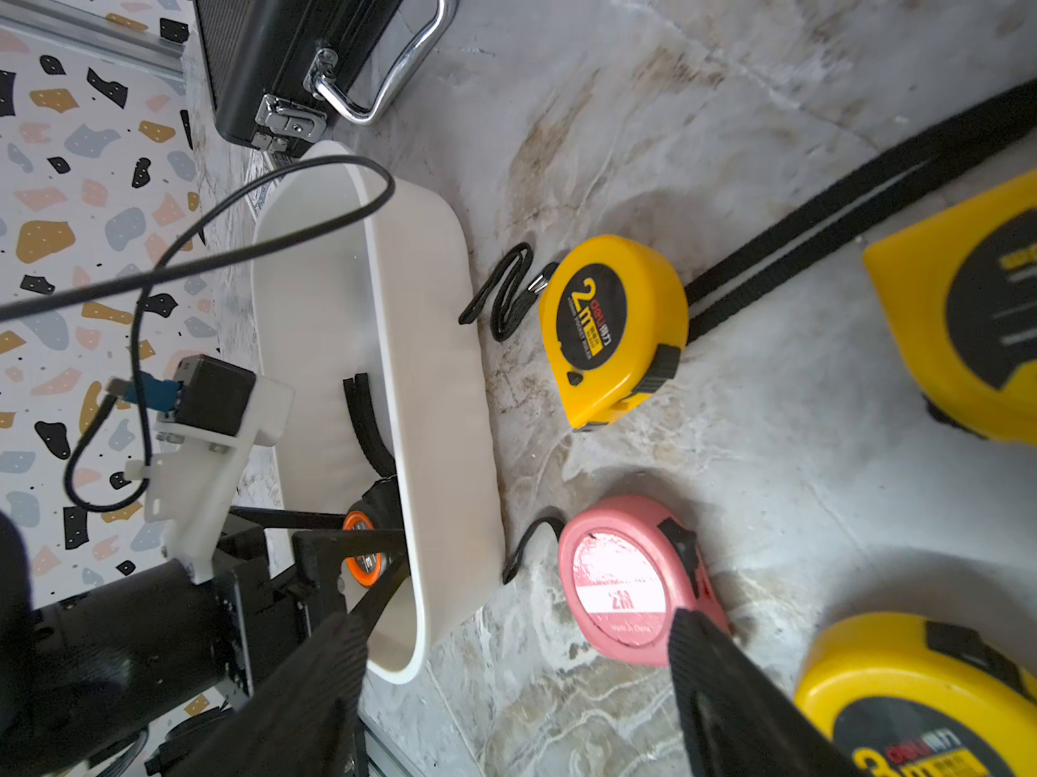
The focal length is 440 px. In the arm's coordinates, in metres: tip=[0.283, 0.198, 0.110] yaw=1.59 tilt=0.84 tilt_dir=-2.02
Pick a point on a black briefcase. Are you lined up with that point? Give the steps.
Black briefcase: at (288, 52)
Spot straight below the gripper: (704, 508)
Offset right in the image ≈ -0.229 m
Offset up in the image ≈ 0.211 m
Image right, in the arm's axes = (cos(yaw), sin(yaw)) = (cos(1.59), sin(1.59)) = (-0.019, 1.000)
Image up, in the arm's axes = (-sin(yaw), cos(yaw)) = (-1.000, -0.019)
Move = offset right × image right + offset up × image up = -0.229 × (-0.019, 1.000) + 0.211 × (-1.000, -0.019) = (-0.207, -0.233) m
New position = tip + move = (0.283, 0.198) + (-0.207, -0.233) = (0.076, -0.035) m
Length of the move = √((-0.207)² + (-0.233)²) = 0.312 m
Lined up (within 0.02 m)? 0.312 ≥ 0.02, so no
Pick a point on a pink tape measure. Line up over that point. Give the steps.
Pink tape measure: at (629, 554)
Spot straight below the gripper: (704, 508)
Offset right in the image ≈ -0.018 m
Offset up in the image ≈ -0.016 m
Image right, in the arm's axes = (cos(yaw), sin(yaw)) = (cos(1.59), sin(1.59)) = (-0.019, 1.000)
Image up, in the arm's axes = (-sin(yaw), cos(yaw)) = (-1.000, -0.019)
Move = offset right × image right + offset up × image up = -0.018 × (-0.019, 1.000) + (-0.016) × (-1.000, -0.019) = (0.016, -0.018) m
New position = tip + move = (0.283, 0.198) + (0.016, -0.018) = (0.299, 0.180) m
Length of the move = √(0.016² + (-0.018)²) = 0.024 m
Lined up before moving (within 0.02 m)? 0.024 ≥ 0.02, so no
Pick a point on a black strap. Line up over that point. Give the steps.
Black strap: at (512, 568)
Spot straight below the gripper: (704, 508)
Offset right in the image ≈ -0.096 m
Offset up in the image ≈ -0.056 m
Image right, in the arm's axes = (cos(yaw), sin(yaw)) = (cos(1.59), sin(1.59)) = (-0.019, 1.000)
Image up, in the arm's axes = (-sin(yaw), cos(yaw)) = (-1.000, -0.019)
Move = offset right × image right + offset up × image up = -0.096 × (-0.019, 1.000) + (-0.056) × (-1.000, -0.019) = (0.058, -0.095) m
New position = tip + move = (0.283, 0.198) + (0.058, -0.095) = (0.341, 0.103) m
Length of the move = √(0.058² + (-0.095)²) = 0.111 m
Lined up before moving (within 0.02 m)? 0.111 ≥ 0.02, so no
